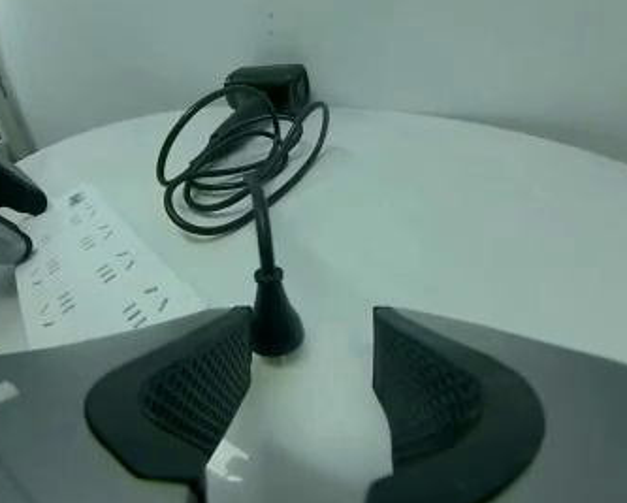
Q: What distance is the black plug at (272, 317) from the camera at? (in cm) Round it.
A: Maybe 13 cm.
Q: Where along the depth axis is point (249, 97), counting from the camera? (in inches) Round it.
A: 14 in, roughly.
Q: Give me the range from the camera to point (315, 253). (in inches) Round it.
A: Somewhere near 8 in.
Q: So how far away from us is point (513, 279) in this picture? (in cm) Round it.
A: Looks like 16 cm.
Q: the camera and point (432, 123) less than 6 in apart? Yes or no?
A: no
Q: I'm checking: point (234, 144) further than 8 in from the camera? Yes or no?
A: yes
